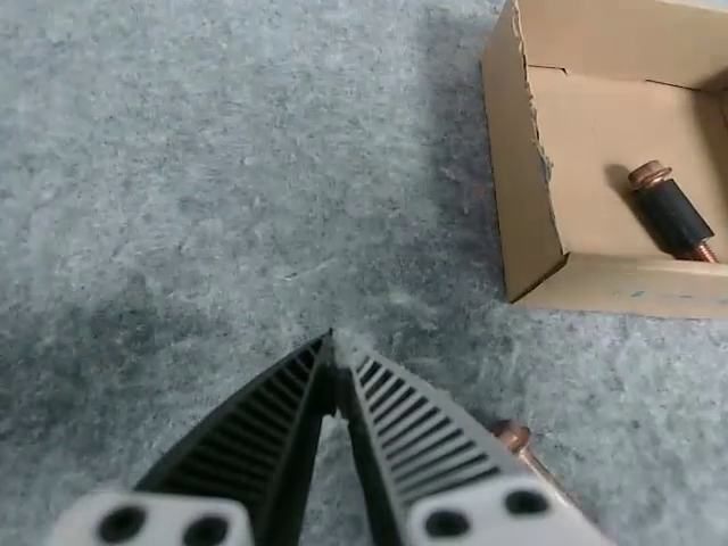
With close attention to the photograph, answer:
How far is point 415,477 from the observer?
0.267 ft

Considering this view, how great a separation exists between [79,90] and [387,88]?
149mm

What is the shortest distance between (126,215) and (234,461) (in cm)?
16.3

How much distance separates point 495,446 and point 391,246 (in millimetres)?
152

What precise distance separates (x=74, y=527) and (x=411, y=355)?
154mm

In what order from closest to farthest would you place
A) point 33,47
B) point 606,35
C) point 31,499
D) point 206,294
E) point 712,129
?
point 31,499
point 206,294
point 33,47
point 606,35
point 712,129

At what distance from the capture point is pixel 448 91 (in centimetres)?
27.7

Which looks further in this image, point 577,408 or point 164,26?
point 164,26

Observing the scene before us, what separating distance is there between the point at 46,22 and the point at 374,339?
0.225 m

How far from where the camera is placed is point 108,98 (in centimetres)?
24.0

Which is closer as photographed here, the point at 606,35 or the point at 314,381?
the point at 314,381

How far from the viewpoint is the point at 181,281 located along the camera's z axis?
0.210 metres

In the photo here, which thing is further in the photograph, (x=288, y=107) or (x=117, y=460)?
(x=288, y=107)

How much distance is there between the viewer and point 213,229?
0.222 metres

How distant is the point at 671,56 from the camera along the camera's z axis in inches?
11.07

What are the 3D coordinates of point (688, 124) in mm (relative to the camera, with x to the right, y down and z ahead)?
(185, -84, 293)

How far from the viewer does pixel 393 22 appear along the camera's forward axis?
29.2 cm

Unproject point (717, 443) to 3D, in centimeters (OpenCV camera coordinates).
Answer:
(15.1, 7.3, 21.8)

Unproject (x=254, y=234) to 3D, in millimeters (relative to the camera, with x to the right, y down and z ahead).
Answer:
(-48, -16, 223)

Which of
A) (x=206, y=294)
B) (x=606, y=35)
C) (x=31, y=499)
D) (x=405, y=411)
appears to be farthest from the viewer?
(x=606, y=35)

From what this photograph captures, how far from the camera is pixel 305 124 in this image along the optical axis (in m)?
0.252

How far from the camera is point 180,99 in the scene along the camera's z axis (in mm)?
246

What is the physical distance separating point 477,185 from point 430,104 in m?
0.053
